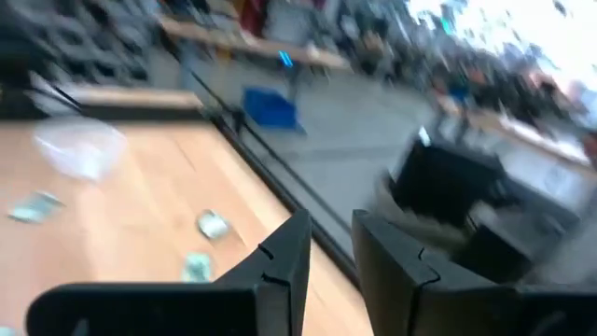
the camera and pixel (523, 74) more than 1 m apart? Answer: yep
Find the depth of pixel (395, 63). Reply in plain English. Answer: Its depth is about 4.65 m.
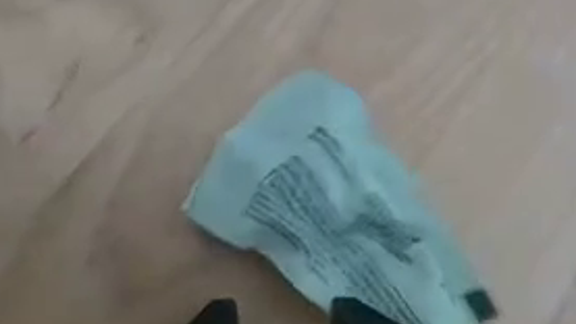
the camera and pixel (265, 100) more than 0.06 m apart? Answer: yep
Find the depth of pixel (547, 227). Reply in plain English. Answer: Its depth is about 0.15 m.
